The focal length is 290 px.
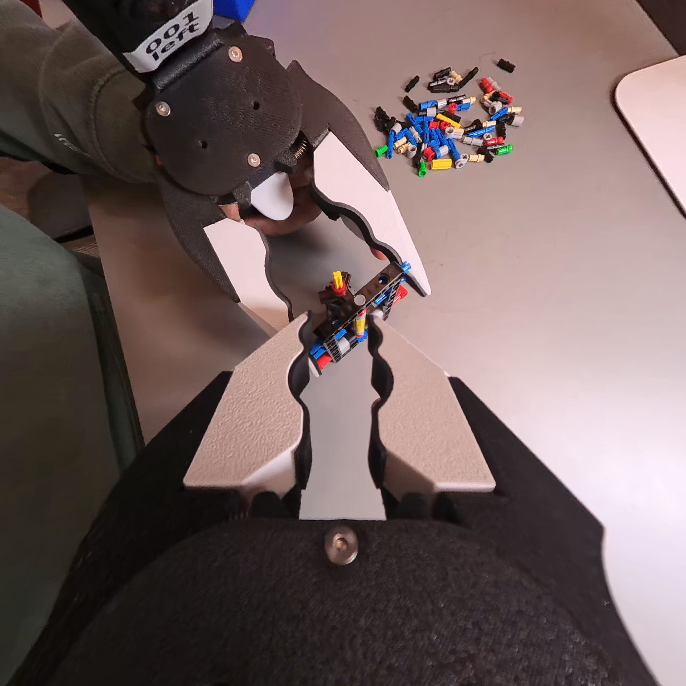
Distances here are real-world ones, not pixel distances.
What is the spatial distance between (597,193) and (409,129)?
0.558 ft

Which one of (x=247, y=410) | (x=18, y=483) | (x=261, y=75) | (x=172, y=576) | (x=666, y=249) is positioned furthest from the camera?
(x=666, y=249)

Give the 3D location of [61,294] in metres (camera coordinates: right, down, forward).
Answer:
(-0.196, -0.034, 0.201)

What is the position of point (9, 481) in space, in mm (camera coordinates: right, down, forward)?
(-174, 72, 150)

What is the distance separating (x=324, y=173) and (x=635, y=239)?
26.4 cm

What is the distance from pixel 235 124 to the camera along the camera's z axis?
13.6 cm

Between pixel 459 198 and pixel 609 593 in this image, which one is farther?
pixel 459 198

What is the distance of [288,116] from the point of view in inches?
5.43

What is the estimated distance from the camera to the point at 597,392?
0.214m

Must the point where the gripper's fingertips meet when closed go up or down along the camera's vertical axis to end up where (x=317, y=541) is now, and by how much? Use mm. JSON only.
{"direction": "down", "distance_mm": 49}

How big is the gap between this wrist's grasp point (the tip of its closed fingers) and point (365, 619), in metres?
0.124

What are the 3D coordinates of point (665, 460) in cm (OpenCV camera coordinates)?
(22.9, 8.3, 20.4)

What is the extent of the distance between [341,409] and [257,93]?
19.2cm

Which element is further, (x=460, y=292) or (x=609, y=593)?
(x=460, y=292)

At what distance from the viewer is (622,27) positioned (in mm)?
275

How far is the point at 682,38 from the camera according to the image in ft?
0.885

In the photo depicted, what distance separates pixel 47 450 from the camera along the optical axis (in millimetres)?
169

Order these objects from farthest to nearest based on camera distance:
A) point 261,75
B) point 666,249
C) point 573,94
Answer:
1. point 573,94
2. point 666,249
3. point 261,75

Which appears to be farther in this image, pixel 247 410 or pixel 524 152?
pixel 524 152

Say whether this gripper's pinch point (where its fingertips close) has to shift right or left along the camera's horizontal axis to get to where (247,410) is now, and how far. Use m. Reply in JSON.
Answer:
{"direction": "left", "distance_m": 0.027}

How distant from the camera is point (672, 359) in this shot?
21.6 centimetres

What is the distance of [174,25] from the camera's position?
10.3cm

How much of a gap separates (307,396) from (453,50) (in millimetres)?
356

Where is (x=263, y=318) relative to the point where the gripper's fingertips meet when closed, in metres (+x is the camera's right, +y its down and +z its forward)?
(-0.044, 0.001, 0.007)

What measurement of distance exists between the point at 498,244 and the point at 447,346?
0.321 ft

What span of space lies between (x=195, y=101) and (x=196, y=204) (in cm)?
4.4

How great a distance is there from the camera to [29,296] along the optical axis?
0.182 meters
